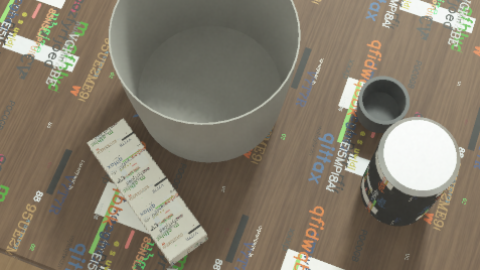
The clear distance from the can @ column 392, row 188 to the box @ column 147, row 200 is 145 millimetres.
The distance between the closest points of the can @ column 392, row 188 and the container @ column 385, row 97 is 22 millimetres.
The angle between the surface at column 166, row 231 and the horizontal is 0 deg.
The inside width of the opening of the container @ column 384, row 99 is 40 millimetres.
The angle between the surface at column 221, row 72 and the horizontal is 0 deg.
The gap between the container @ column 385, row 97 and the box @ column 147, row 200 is 178 millimetres.
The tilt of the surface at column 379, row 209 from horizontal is 90 deg.
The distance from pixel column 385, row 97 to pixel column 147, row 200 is 246 millimetres.
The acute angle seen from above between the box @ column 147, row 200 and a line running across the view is 54 deg.
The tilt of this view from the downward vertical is 17 deg.
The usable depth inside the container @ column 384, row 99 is 29 millimetres.
